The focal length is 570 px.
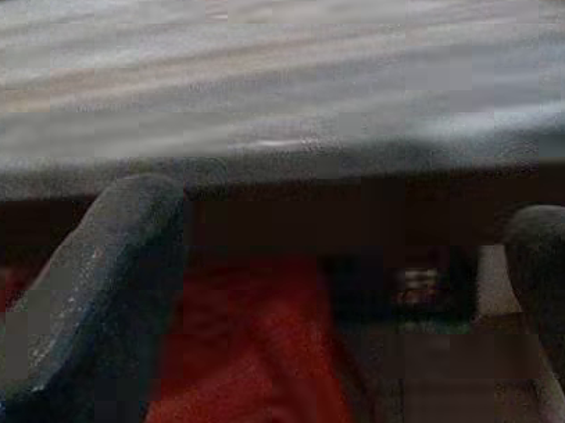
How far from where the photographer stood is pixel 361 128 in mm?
201

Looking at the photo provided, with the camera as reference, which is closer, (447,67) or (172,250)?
(172,250)

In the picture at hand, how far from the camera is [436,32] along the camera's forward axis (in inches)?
9.69

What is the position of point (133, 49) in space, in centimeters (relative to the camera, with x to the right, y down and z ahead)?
(-7.8, -8.5, 29.5)

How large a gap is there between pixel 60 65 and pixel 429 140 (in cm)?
20.4

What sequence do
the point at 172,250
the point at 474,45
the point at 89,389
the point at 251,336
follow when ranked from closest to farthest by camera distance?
the point at 89,389, the point at 172,250, the point at 474,45, the point at 251,336

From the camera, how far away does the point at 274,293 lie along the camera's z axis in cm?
48.5

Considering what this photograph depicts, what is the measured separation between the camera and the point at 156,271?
82 mm

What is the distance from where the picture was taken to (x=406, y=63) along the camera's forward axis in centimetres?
23.1

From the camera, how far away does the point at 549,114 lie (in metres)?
0.187

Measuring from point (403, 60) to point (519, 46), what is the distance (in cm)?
4.9

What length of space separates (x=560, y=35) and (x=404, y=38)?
0.217 feet

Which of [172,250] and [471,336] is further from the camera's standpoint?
[471,336]

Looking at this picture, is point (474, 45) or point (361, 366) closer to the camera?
point (474, 45)

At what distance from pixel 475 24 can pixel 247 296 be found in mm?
312

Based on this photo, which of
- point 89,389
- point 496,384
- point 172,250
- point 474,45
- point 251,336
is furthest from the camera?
point 496,384

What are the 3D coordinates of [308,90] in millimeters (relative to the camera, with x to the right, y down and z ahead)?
(11, -50, 228)

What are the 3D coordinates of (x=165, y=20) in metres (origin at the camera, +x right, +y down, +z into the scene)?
(-0.066, -0.110, 0.320)

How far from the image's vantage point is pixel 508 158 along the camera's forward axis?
7.24 inches

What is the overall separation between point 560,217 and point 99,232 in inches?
2.70

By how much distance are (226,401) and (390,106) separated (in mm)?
302

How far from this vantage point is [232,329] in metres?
0.468

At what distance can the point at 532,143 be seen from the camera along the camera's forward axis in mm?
182
